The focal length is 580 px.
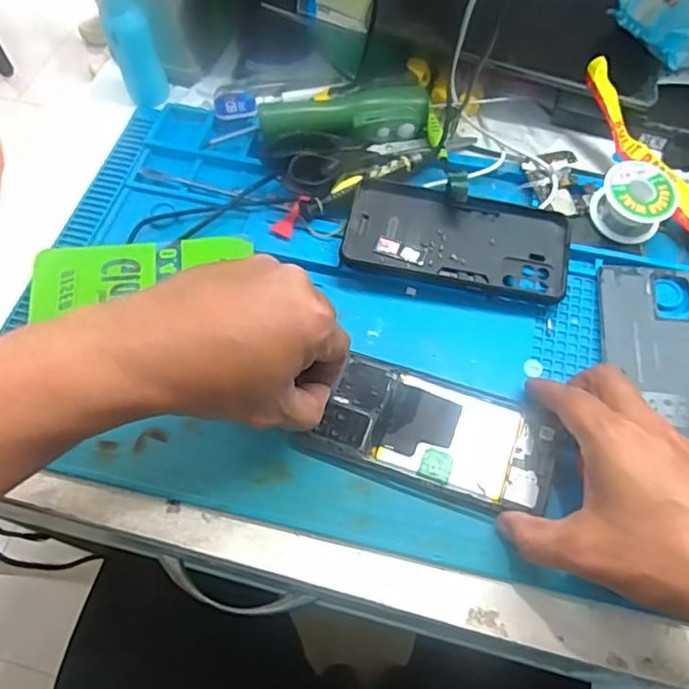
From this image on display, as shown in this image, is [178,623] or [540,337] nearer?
[540,337]

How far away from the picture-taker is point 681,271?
422 mm

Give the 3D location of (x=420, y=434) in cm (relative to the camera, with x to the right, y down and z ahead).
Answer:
(4.8, 5.7, 36.4)

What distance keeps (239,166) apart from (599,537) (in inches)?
15.25

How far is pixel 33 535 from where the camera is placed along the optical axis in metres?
0.505

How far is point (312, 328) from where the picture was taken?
0.295 meters

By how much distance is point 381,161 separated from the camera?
46.4 centimetres

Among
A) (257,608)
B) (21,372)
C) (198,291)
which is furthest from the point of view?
(257,608)

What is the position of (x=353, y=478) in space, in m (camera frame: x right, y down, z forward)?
(0.006, 0.084, 0.363)

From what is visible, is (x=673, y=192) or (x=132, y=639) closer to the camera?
(x=673, y=192)

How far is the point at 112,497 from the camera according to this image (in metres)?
0.367

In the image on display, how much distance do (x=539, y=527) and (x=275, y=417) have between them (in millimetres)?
152

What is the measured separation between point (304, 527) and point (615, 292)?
10.77 inches

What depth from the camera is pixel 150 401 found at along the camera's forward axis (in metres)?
0.276

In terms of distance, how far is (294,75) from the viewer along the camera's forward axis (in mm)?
555

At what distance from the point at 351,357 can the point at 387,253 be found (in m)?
0.084

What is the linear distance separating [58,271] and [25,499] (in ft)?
0.515

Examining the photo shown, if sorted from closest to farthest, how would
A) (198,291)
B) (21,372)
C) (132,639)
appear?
(21,372) → (198,291) → (132,639)

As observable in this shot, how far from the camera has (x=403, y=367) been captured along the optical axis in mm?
395

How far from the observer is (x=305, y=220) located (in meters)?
0.451

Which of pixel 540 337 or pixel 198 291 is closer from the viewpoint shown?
pixel 198 291

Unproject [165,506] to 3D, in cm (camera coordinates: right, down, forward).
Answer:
(-10.9, 10.0, 36.2)

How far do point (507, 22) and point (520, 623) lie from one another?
57.3 cm
